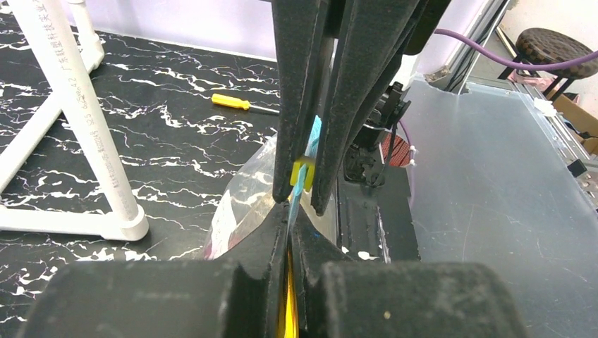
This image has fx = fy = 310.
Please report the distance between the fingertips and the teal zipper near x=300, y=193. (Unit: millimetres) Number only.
43
